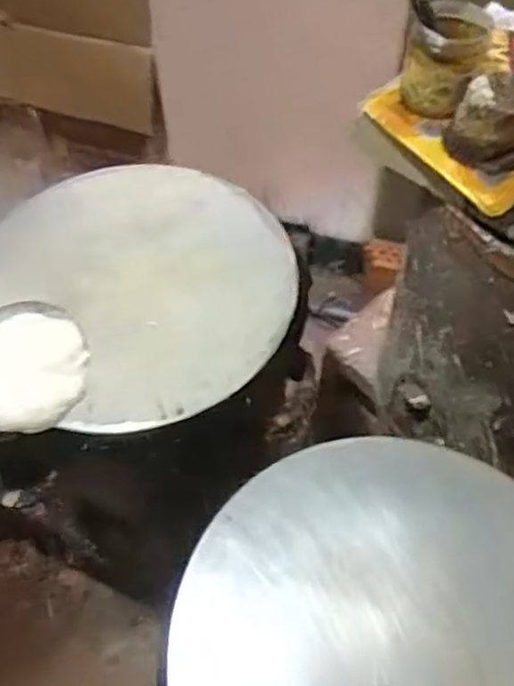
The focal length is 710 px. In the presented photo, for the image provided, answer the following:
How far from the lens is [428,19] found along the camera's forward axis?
76.1 cm

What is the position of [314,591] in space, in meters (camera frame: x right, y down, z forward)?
(0.051, 0.220, 0.649)

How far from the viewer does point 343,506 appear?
2.226 ft

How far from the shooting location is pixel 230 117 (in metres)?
1.834

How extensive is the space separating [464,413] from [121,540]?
51.8cm

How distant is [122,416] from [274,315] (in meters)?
0.197

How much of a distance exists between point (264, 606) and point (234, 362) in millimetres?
242

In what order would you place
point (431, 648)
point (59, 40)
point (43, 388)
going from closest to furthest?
point (43, 388) → point (431, 648) → point (59, 40)

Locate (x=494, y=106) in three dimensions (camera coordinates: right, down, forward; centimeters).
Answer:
(23.8, -23.7, 70.1)

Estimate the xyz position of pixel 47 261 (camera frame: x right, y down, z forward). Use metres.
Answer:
(-0.251, -0.099, 0.834)

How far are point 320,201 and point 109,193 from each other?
102.7 centimetres

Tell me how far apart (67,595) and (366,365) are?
73.5cm

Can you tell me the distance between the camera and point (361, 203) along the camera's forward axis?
5.897 ft

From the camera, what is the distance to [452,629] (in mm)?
628

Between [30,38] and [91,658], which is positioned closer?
[91,658]

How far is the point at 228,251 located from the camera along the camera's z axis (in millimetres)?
839

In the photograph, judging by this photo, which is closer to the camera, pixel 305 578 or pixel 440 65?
pixel 305 578

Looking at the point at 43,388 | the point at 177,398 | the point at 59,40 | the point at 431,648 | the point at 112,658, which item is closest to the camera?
the point at 43,388

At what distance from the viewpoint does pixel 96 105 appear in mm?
1635

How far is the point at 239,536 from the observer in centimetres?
66.8

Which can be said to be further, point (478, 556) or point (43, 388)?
point (478, 556)

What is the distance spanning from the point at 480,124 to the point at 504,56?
164 mm

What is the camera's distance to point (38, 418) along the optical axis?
0.477 meters
